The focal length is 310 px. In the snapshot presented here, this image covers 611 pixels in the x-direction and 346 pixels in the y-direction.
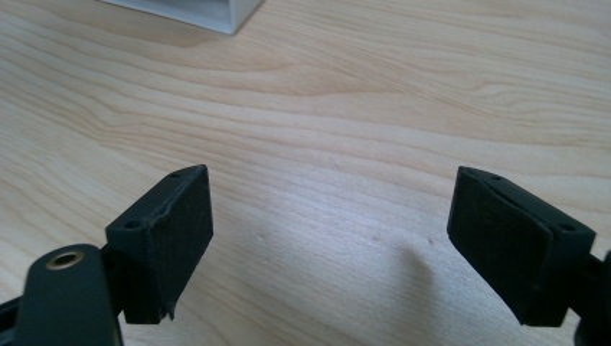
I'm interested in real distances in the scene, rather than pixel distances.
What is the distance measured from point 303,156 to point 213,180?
39 millimetres

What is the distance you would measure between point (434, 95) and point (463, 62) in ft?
0.108

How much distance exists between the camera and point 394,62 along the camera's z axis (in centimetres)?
16.9

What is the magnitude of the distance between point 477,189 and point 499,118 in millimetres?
87

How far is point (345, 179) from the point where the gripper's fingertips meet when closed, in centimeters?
2.0

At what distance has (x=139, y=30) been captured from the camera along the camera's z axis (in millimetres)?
184

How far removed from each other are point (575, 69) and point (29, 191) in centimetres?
27.0

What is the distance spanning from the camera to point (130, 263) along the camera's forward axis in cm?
6.4

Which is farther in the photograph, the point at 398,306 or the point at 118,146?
the point at 118,146

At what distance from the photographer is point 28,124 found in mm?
147

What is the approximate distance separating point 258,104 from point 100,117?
76mm

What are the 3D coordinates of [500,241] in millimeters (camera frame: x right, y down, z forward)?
(47, 17, 75)

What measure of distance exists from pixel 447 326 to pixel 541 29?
0.610ft

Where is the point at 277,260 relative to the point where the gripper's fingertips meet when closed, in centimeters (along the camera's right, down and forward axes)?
(-1.9, 2.5, 0.1)

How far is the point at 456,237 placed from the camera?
0.098 meters

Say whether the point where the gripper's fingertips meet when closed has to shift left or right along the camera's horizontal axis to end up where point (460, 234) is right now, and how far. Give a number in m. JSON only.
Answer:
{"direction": "right", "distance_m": 0.036}

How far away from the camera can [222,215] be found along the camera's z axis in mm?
122

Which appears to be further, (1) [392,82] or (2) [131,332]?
(1) [392,82]

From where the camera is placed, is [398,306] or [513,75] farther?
[513,75]

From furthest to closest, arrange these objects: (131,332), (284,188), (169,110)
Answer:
(169,110) → (284,188) → (131,332)

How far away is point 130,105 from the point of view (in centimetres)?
15.3

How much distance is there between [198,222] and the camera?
8.5 cm

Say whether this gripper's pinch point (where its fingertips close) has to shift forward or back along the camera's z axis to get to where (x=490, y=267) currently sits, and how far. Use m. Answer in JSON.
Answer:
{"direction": "back", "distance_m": 0.034}

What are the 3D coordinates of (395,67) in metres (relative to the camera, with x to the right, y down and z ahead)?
(0.049, -0.057, 0.167)

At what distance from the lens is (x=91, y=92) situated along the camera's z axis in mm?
157

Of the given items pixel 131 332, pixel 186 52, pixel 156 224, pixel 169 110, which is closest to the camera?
pixel 156 224

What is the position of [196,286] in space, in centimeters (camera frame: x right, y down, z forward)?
(-3.8, 3.9, 10.9)
